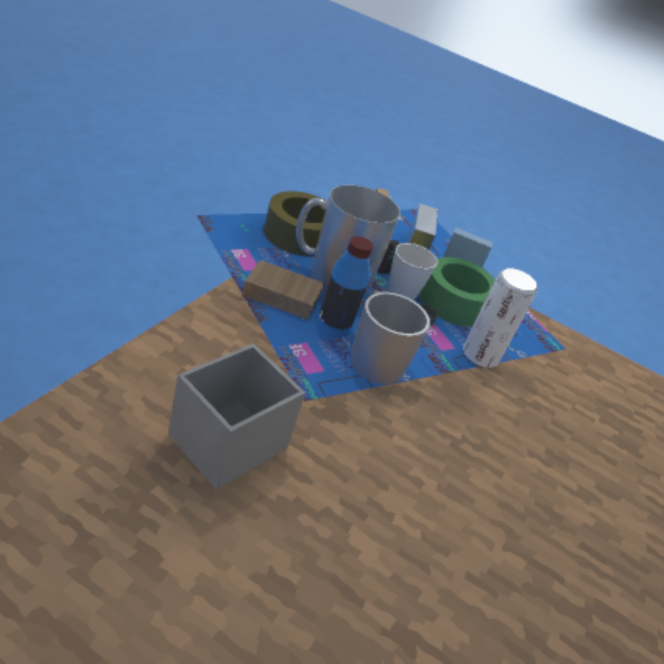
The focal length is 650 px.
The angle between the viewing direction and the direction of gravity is 52 deg.
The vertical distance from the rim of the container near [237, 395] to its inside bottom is 0.079 m.
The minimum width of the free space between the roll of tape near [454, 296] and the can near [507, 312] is 0.037 m.
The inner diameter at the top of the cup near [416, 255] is 0.060 m.
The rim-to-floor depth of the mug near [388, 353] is 0.082 m.
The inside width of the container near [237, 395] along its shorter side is 0.073 m.
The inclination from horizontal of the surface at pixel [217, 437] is 90 deg.
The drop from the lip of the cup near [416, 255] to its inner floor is 0.071 m.
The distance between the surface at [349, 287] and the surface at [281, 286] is 0.110 m.
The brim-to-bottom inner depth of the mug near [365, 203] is 0.130 m.
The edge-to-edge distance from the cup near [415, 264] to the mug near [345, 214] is 0.013 m.
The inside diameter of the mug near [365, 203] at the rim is 0.097 m.
